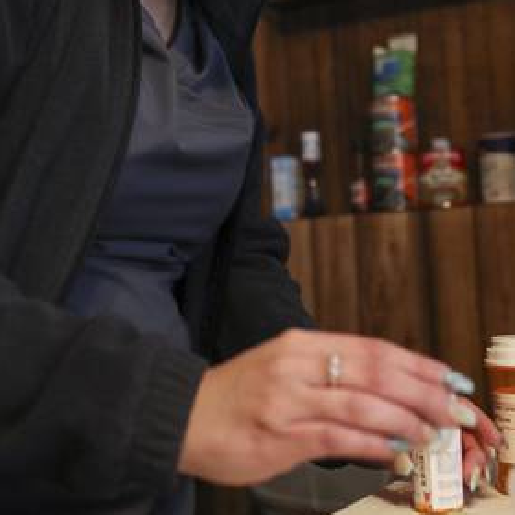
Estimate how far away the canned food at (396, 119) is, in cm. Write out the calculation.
Edge pixels: (392, 93), (392, 151)
Physical size ~ 14.5 cm
Size in the image = 151 - 93 = 58 px
Focal length ~ 930 px
Distance = focal length * physical size / size in the image = 930 * 14.5 / 58 = 232.5 cm
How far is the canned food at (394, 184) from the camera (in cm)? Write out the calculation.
Edge pixels: (394, 149), (394, 211)
Physical size ~ 15.2 cm
Size in the image = 211 - 149 = 62 px
Distance = focal length * physical size / size in the image = 930 * 15.2 / 62 = 228.0 cm
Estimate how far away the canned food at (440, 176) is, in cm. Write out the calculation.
Edge pixels: (443, 137), (443, 208)
Physical size ~ 17.1 cm
Size in the image = 208 - 137 = 71 px
Distance = focal length * physical size / size in the image = 930 * 17.1 / 71 = 224.0 cm
